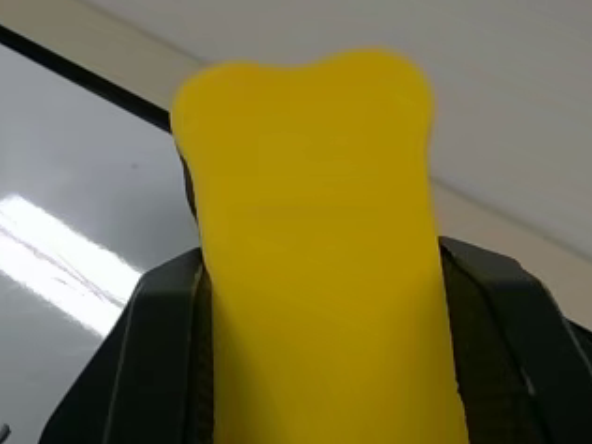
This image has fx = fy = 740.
am i right that the eraser at 326,319 is further from camera than the point at 162,422
Answer:
yep
What depth does the camera see the point at 377,293 at?
Answer:
0.092 meters
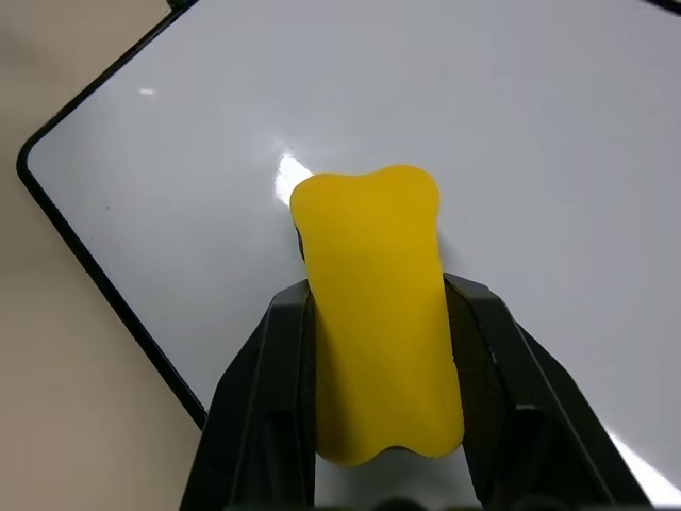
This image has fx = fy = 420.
am i right that the eraser at 378,320 is further from camera than the point at 353,134
Answer:
nope
What depth does the camera see the point at 269,248 at?
Answer:
0.128 meters
